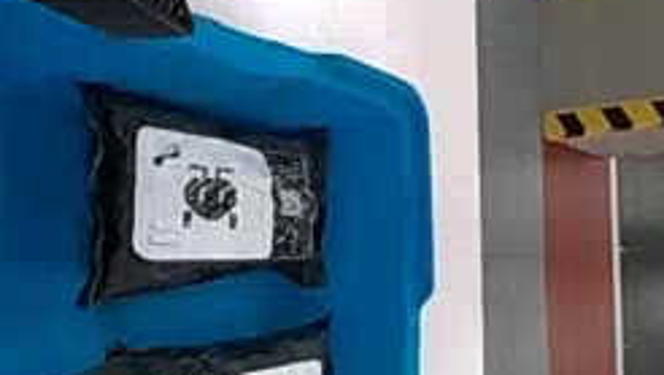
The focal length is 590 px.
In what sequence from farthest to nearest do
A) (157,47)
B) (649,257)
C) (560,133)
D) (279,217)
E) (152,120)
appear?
(649,257) > (560,133) > (279,217) > (152,120) > (157,47)

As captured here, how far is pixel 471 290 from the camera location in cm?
50.1

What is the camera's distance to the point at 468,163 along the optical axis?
0.513 m

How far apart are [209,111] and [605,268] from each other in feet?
9.827

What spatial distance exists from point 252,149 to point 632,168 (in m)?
3.536

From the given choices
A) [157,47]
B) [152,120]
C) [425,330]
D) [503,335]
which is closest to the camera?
[157,47]

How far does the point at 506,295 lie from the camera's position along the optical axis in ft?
6.700

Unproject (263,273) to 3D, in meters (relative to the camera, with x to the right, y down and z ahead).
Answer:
(-0.038, 0.049, 0.342)

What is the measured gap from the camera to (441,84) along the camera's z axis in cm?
49.2

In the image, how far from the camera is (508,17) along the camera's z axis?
2.215 metres

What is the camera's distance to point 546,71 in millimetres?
2342

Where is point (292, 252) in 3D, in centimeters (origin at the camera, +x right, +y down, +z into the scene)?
(-2.0, 3.5, 32.2)

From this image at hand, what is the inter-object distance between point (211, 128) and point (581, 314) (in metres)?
2.676

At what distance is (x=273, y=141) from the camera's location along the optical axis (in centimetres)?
32.0

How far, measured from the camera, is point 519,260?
84.23 inches

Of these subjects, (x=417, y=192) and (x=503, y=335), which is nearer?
(x=417, y=192)

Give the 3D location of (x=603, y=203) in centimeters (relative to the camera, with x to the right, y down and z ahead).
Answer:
(141.0, 8.4, 289.9)

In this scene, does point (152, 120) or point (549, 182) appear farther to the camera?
point (549, 182)

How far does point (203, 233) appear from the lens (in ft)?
0.925

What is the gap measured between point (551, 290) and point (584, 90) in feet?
2.773

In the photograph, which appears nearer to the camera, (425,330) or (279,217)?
(279,217)

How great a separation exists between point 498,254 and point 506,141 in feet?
1.394
